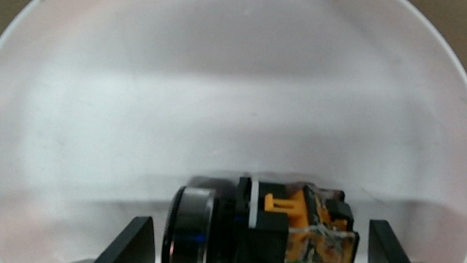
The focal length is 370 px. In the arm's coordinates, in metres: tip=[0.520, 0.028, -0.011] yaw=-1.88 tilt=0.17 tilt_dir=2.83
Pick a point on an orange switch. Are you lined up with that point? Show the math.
Orange switch: at (268, 240)
Where the gripper would land: (264, 228)
Offset right in the picture ≈ 0.005 m
Offset up in the picture ≈ 0.020 m (measured in the arm's xy plane; from this camera angle, the point appears below the landing spot)
Picture right, in the arm's axes = (cos(yaw), sin(yaw)) = (cos(-1.88), sin(-1.88)) = (-0.304, -0.953)
Picture up, in the arm's axes = (-sin(yaw), cos(yaw)) = (0.953, -0.304)
Move = offset right × picture right + offset up × picture up = 0.005 × (-0.304, -0.953) + 0.020 × (0.953, -0.304) = (0.018, -0.011) m
Target = tip + move = (0.520, 0.028) + (0.018, -0.011) = (0.538, 0.017) m
Distance to move = √(0.018² + (-0.011)²) = 0.021 m
Lined up (within 0.02 m)? 0.021 ≥ 0.02, so no
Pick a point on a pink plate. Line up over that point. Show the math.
Pink plate: at (231, 56)
Where the gripper would land: (264, 228)
Offset right in the picture ≈ -0.008 m
Offset up in the picture ≈ 0.079 m
Picture right, in the arm's axes = (cos(yaw), sin(yaw)) = (cos(-1.88), sin(-1.88)) = (-0.304, -0.953)
Picture up, in the arm's axes = (-sin(yaw), cos(yaw)) = (0.953, -0.304)
Move = offset right × picture right + offset up × picture up = -0.008 × (-0.304, -0.953) + 0.079 × (0.953, -0.304) = (0.078, -0.016) m
Target = tip + move = (0.520, 0.028) + (0.078, -0.016) = (0.598, 0.012) m
Distance to move = √(0.078² + (-0.016)²) = 0.080 m
Already lined up (within 0.02 m)? 0.080 ≥ 0.02, so no
